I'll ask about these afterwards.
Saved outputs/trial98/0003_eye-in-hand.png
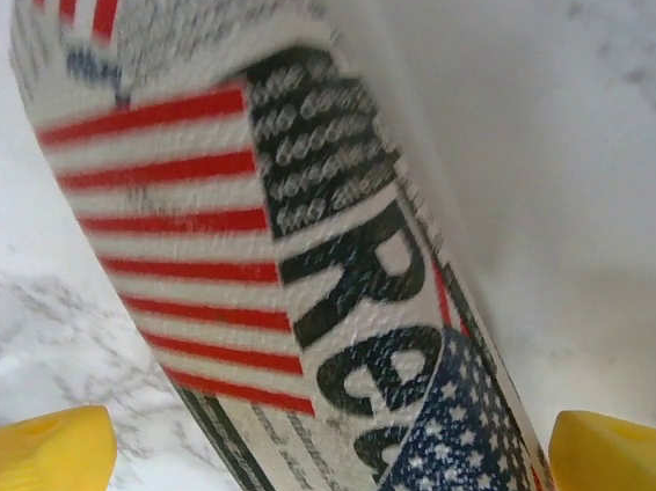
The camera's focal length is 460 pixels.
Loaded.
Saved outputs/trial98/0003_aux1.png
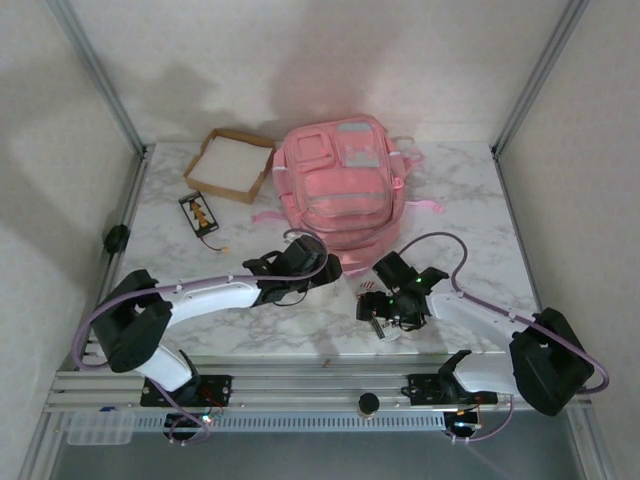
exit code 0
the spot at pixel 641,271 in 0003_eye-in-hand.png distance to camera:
9 centimetres.
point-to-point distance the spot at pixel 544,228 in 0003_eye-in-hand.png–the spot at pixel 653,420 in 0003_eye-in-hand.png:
5 centimetres.
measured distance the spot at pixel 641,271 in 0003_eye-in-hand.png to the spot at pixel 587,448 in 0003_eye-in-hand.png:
4 centimetres.
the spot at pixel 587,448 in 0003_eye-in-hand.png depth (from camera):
8 centimetres.
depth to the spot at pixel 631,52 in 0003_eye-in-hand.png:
8 centimetres.
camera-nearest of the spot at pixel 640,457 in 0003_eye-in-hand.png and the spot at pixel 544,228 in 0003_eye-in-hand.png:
The spot at pixel 640,457 in 0003_eye-in-hand.png.
